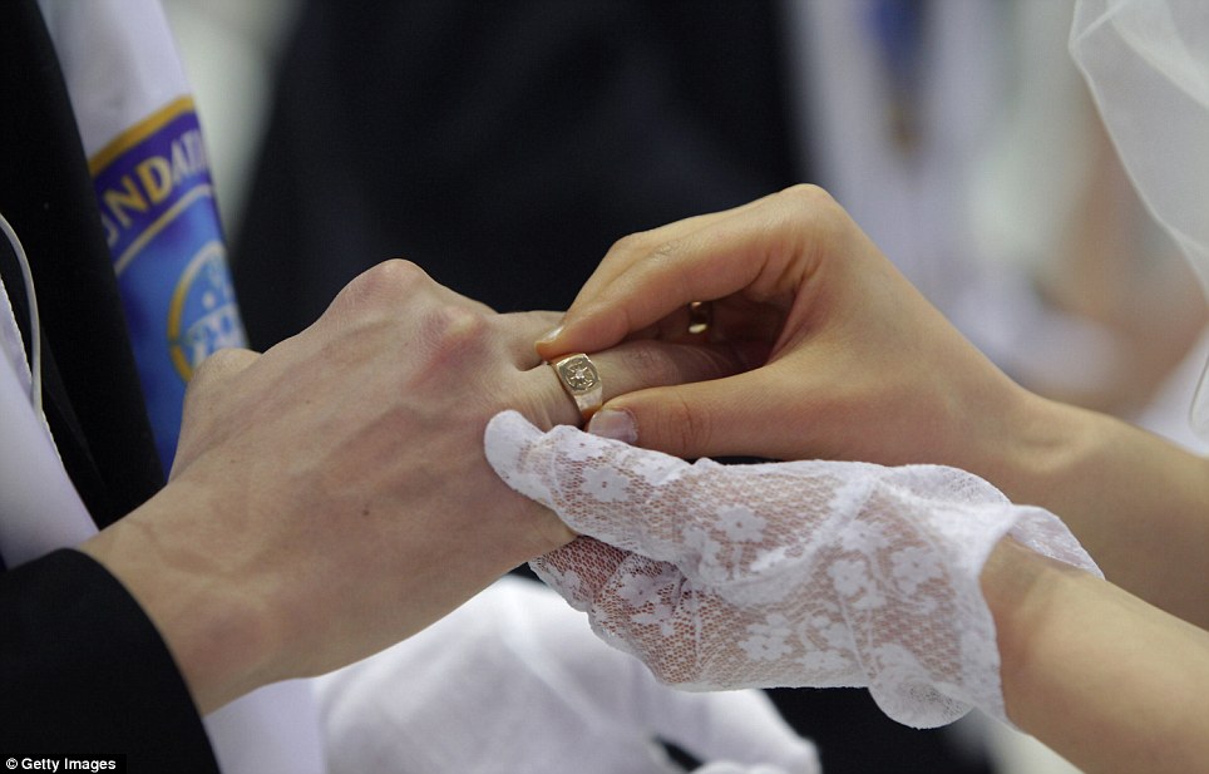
- Out of the spot at (163, 292) and the white lace glove near (781, 567), which one is the farther away?
- The spot at (163, 292)
- how far apart the white lace glove near (781, 567) and the spot at (1149, 635)
- ~97 mm
- Find the distance between the spot at (818, 292) and the camera.
- ~545 mm
- depth of the spot at (1149, 635)
- ~475 mm
- camera to the spot at (420, 413) distance pls
- ~503 mm
- Measure how far the spot at (818, 292) and the spot at (420, 413) are from each other.
- ~127 mm
